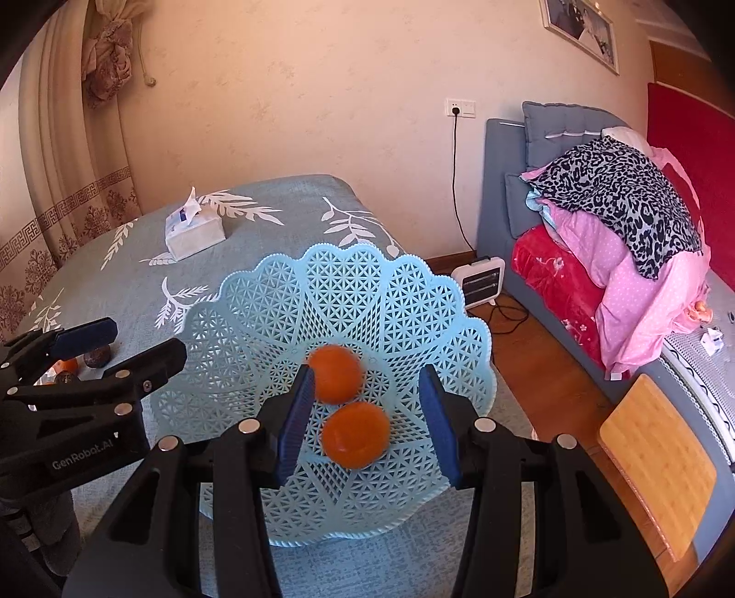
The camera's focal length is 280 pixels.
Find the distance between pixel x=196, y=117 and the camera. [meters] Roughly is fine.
The camera is 0.81 m from pixel x=196, y=117.

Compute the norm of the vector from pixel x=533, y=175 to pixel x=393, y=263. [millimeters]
1309 mm

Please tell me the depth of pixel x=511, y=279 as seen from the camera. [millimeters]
Its depth is about 1308 mm.

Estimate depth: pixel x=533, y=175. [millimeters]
The depth is 1084 mm.

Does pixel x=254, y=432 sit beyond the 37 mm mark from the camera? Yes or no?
Yes

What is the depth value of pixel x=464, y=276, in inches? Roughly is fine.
47 in from the camera.

